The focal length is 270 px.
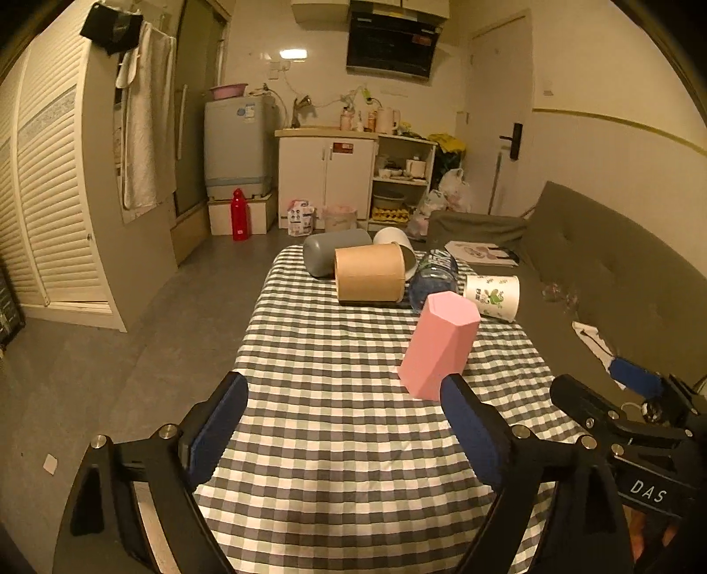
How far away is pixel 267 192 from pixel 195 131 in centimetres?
76.8

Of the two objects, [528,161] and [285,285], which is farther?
[528,161]

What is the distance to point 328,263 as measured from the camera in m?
0.42

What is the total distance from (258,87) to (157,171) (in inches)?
55.08

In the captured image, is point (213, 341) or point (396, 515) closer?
point (396, 515)

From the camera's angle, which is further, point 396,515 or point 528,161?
point 528,161

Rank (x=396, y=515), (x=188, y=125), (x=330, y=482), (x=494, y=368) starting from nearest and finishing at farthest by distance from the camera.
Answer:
(x=396, y=515) → (x=330, y=482) → (x=494, y=368) → (x=188, y=125)

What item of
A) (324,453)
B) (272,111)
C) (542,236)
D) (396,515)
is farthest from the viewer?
(272,111)

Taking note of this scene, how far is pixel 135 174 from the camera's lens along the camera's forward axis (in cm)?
85.9

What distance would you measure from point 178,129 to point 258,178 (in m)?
0.71

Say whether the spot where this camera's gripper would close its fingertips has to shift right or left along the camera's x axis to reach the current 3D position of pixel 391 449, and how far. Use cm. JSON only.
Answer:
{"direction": "right", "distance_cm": 4.1}

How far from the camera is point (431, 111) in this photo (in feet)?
6.23

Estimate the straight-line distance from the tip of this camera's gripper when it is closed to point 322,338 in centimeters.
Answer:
19.0

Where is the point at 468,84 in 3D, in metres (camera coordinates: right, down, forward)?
(1.108, -1.930, 1.631)

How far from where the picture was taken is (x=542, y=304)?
80.8 centimetres

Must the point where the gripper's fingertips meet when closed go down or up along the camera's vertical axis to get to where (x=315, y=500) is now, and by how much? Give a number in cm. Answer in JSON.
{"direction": "down", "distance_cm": 11.3}

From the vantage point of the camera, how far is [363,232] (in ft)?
1.46

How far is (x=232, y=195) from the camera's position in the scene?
1805mm

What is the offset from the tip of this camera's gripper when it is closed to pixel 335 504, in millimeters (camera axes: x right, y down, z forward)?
(-6, 115, 30)

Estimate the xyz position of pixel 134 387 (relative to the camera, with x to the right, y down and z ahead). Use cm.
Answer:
(-75.6, 31.0, 73.6)

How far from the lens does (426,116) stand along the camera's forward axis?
1932 millimetres

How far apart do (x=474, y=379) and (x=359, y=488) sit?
179 mm

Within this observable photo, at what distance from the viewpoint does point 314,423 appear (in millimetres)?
223

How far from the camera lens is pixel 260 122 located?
151.2cm

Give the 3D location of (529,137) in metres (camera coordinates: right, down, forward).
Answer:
(1.099, -0.971, 1.101)

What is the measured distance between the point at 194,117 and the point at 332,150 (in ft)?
3.48

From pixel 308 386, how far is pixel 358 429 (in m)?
0.07
